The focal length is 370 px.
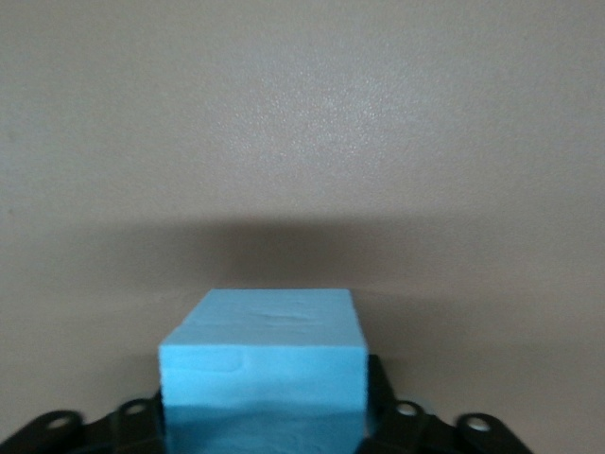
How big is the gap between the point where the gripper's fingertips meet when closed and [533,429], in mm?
118

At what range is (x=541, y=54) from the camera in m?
0.143

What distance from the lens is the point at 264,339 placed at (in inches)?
4.29

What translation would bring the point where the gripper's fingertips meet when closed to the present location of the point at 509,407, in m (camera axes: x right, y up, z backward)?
(0.102, -0.017, 0.000)

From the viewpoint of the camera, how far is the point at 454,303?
157 millimetres

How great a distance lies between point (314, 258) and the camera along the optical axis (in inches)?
6.11

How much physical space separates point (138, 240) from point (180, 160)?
0.038 meters

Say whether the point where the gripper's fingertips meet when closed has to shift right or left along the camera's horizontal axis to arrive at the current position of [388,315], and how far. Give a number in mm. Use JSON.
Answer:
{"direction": "right", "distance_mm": 46}

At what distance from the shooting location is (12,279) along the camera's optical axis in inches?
6.16

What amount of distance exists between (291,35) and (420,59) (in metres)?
0.051

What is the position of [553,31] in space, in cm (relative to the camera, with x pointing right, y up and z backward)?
(9.7, 7.8, -14.2)

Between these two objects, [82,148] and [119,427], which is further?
[82,148]

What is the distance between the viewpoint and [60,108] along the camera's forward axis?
146mm

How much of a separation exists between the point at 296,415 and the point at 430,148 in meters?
0.111

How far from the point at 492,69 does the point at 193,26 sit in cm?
11.9

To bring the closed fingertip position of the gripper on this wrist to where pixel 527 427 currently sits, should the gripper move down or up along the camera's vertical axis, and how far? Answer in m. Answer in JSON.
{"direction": "down", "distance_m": 0.027}

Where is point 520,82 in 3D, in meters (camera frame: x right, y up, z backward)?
(0.085, 0.059, -0.144)

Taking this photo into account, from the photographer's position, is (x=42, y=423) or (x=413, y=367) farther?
(x=413, y=367)

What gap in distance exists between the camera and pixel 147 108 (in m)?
0.146

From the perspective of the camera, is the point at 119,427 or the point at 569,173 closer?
the point at 119,427

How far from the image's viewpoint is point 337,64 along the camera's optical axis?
0.144 m

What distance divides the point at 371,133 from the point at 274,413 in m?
0.107

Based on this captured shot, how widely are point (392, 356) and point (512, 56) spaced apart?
133 millimetres

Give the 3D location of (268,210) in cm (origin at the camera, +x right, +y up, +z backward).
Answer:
(-1.5, 0.9, -15.2)

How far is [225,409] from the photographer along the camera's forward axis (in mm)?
107
